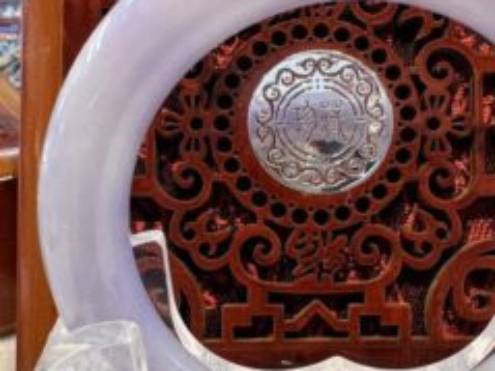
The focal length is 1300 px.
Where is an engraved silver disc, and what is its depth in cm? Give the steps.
Pixel: (319, 121)
Edges: (249, 104), (390, 137)
Size in pixels = √((390 − 249)² + (137 − 104)²) = 145 px
True size ≈ 2.1 cm
Distance from the camera = focal length × true size ÷ size in pixels = 1300 × 2.1 ÷ 145 = 18.8 cm
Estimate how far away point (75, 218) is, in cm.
15.5
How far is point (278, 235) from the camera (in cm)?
19.4
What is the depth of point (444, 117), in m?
0.19
